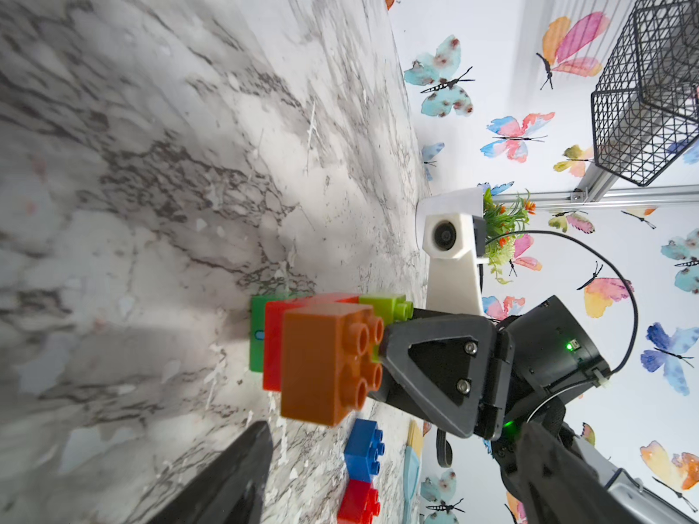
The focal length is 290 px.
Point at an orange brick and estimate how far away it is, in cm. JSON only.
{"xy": [330, 333], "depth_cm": 8.8}
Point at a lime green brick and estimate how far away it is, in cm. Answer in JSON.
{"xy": [391, 306], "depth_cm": 14.9}
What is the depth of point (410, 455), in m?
0.489
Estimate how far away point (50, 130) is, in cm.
7.1
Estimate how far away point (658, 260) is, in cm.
69.2
